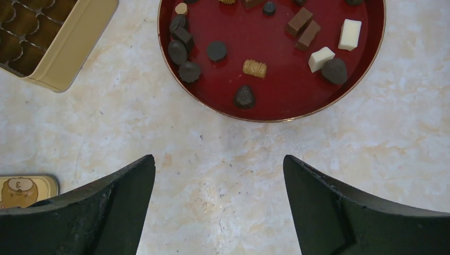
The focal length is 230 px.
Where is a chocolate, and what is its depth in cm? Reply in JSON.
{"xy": [216, 50], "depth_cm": 31.6}
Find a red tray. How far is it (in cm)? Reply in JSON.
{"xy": [250, 117], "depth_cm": 29.9}
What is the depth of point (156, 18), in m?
0.35
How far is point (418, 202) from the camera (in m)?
0.28
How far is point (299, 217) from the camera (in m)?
0.12
